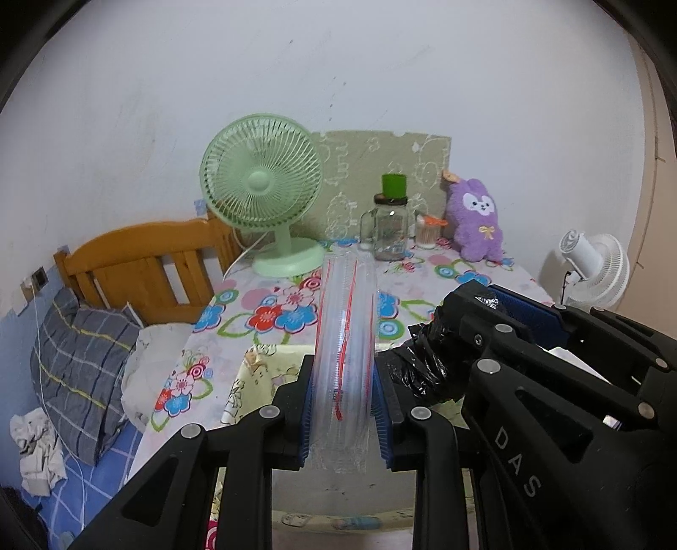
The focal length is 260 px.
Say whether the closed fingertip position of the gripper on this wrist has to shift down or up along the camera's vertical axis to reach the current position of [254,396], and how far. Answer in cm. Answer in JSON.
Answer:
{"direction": "down", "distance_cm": 5.7}

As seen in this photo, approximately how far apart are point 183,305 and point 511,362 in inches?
35.72

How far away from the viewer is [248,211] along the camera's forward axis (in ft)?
1.333

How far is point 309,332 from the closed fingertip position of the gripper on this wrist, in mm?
265

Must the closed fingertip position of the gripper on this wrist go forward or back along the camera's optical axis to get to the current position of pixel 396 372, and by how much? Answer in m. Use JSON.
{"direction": "forward", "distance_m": 0.040}

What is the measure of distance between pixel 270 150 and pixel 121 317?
779 mm

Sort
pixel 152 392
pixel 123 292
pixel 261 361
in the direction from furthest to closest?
pixel 123 292, pixel 152 392, pixel 261 361

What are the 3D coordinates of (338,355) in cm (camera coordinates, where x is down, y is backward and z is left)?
(2.3, -10.0, 0.1)

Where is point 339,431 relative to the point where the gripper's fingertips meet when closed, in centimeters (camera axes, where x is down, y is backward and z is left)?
(1.7, 4.1, 0.0)

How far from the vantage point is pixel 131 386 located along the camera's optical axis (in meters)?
0.383

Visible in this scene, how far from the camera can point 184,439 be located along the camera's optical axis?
5.8 cm

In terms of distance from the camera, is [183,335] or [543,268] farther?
[543,268]

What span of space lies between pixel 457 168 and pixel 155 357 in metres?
0.847

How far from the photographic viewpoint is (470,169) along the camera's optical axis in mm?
570

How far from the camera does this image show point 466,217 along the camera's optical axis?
542 mm

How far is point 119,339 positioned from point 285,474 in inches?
29.87

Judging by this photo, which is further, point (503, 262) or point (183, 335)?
point (503, 262)

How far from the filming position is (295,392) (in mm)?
88

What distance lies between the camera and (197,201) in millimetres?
592

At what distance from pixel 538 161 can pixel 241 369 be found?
2.898 ft

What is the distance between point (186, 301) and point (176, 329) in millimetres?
287

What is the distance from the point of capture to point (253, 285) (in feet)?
1.669

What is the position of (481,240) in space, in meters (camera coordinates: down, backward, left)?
(-0.126, -0.530, -0.323)

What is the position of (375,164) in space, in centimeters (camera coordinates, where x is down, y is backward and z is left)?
(-32.0, -57.5, -8.4)

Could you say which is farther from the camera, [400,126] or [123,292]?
[123,292]

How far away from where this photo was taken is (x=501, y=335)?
7.9 cm

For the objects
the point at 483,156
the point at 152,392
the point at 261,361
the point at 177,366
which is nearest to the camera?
the point at 261,361
